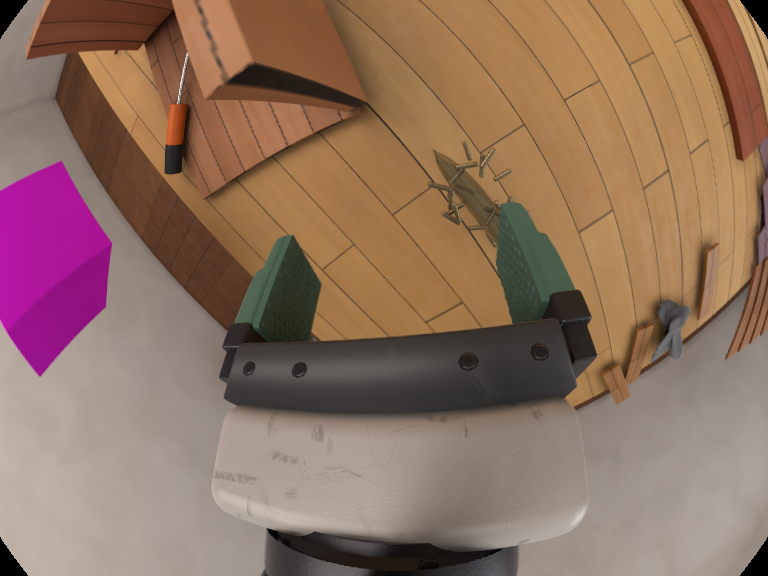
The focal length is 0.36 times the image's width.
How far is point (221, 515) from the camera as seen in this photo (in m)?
1.035

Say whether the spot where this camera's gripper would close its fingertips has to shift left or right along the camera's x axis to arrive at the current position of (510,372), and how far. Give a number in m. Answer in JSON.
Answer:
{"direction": "right", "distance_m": 0.021}

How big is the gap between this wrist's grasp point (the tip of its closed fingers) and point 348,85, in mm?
249

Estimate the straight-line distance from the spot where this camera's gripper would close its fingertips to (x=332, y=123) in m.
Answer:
0.343

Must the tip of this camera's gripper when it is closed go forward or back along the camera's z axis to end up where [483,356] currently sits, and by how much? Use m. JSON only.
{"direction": "back", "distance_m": 0.069}

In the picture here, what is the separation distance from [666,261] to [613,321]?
0.669ft

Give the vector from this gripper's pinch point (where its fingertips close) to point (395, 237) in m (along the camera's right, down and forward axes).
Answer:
(0.013, -0.069, 0.349)

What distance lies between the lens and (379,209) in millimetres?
454

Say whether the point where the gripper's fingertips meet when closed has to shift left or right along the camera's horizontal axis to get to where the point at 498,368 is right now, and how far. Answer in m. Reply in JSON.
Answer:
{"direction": "right", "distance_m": 0.019}

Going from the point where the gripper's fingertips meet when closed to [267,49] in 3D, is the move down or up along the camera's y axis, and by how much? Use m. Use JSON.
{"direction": "up", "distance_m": 0.111}

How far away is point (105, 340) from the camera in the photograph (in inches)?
39.85

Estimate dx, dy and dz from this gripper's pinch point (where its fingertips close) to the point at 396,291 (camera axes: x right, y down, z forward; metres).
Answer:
(0.017, 0.026, 0.410)

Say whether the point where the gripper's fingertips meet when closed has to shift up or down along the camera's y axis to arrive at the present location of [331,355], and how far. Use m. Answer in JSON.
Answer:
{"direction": "down", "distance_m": 0.037}

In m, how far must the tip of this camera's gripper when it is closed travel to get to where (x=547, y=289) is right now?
0.072

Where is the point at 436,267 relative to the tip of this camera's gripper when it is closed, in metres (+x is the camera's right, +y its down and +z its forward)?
(0.089, -0.018, 0.370)

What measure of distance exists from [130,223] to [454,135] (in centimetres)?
228.1

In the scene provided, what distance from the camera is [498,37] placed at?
26.7 cm

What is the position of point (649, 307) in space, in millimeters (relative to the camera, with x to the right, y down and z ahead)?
(671, 49, 466)

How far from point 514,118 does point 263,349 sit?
0.451 meters

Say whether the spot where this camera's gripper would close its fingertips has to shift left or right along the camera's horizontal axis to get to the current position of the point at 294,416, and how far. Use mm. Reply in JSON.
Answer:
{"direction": "left", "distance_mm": 30}
